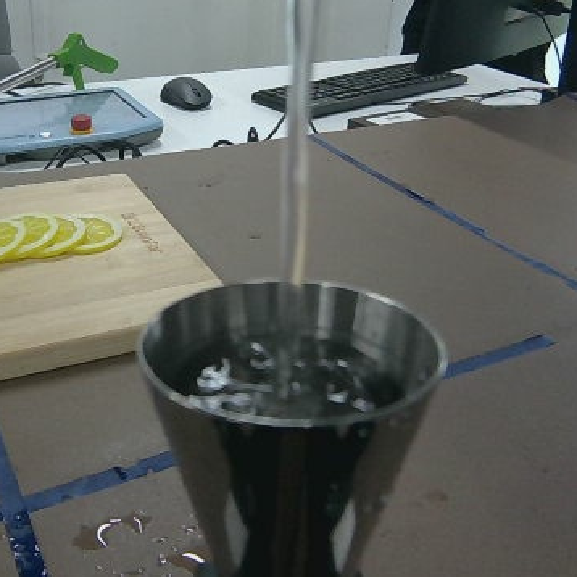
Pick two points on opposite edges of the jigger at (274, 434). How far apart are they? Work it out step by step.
Physical span ≈ 4.2 cm
Opposite edges: (166, 434), (413, 434)
Span in pixels = 413 - 166 = 247 px
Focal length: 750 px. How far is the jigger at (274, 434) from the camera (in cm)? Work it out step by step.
Depth = focal length · physical span / span in pixels = 750 · 4.2 / 247 = 12.8 cm
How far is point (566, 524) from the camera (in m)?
0.325
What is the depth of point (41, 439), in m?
0.365
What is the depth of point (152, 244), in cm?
52.6
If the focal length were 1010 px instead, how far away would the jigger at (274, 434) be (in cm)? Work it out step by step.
Depth = focal length · physical span / span in pixels = 1010 · 4.2 / 247 = 17.2 cm
